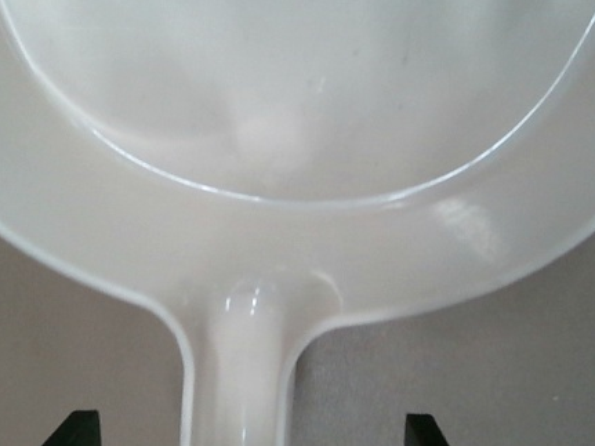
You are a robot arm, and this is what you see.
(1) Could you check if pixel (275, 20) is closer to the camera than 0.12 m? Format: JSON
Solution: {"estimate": false}
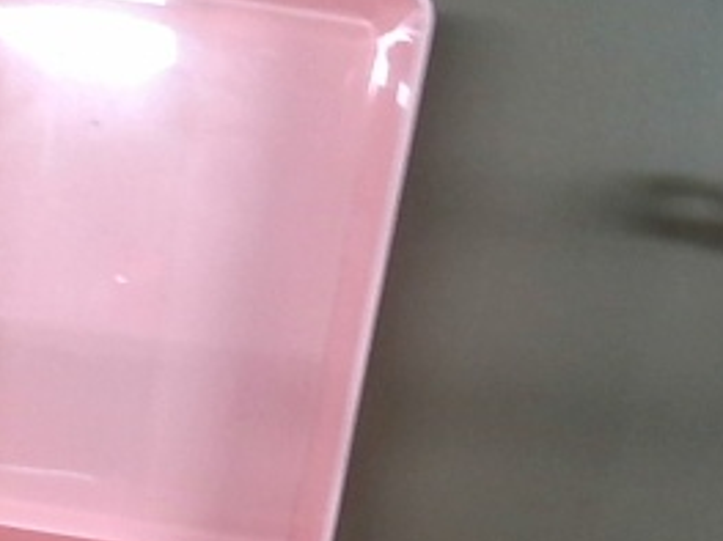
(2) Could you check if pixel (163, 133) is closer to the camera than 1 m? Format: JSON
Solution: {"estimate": true}
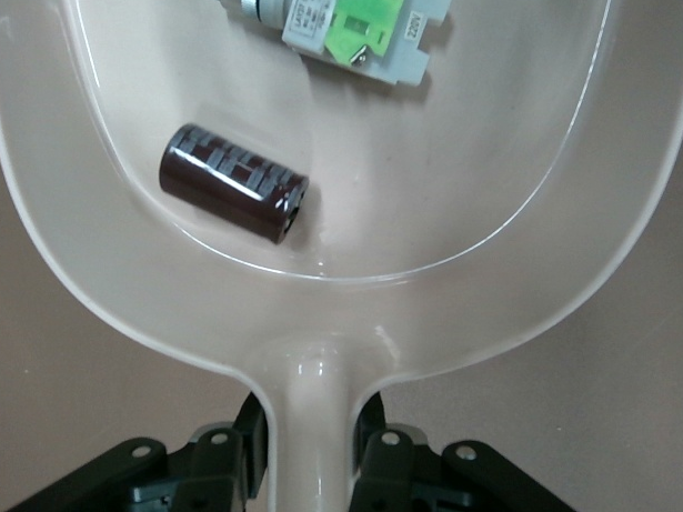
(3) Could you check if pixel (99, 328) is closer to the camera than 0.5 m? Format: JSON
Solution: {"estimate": true}
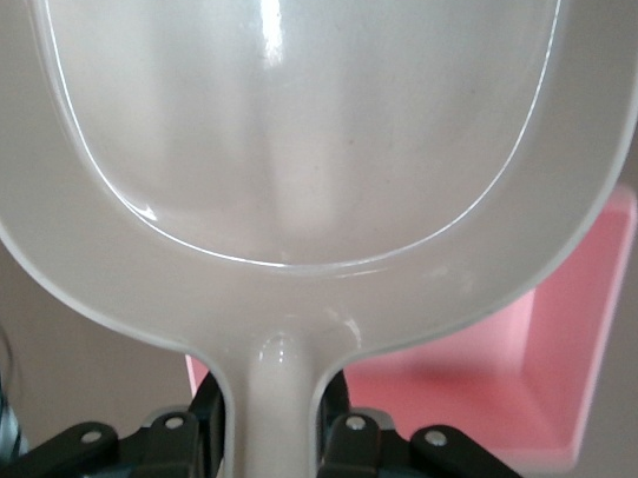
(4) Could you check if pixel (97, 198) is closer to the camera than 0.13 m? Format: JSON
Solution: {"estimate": false}
